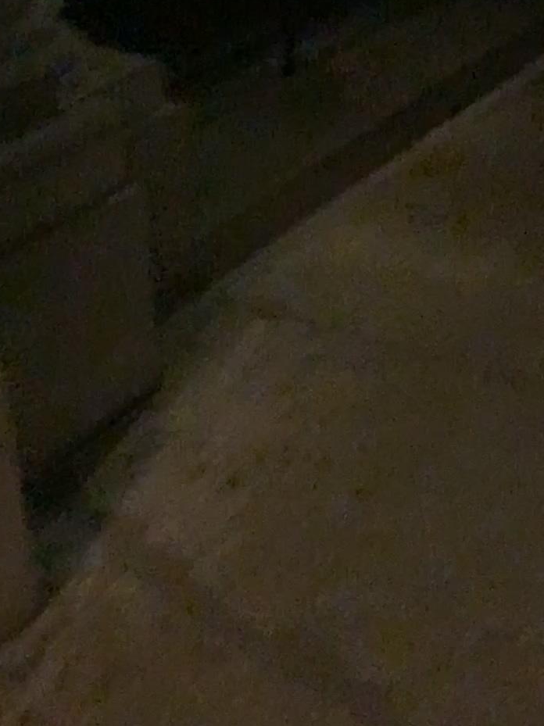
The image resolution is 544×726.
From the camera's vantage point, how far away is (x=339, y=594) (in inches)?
85.5

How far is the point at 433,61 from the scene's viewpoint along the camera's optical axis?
4440mm

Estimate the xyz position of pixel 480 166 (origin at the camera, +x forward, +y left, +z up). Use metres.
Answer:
(3.93, -0.65, 0.61)

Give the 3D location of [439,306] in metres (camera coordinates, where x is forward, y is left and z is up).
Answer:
(3.09, -0.41, 0.14)

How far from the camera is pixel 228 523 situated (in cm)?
235

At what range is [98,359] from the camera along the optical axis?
2.56 metres

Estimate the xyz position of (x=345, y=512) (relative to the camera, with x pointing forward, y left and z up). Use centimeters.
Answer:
(237, -14, -29)

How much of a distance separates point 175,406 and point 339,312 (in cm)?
57

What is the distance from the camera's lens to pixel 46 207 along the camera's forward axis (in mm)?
2338

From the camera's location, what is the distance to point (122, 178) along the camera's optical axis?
8.59 ft

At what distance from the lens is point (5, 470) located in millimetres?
1969

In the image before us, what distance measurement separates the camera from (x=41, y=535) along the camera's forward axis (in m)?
2.31

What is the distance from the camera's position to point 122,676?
199 centimetres
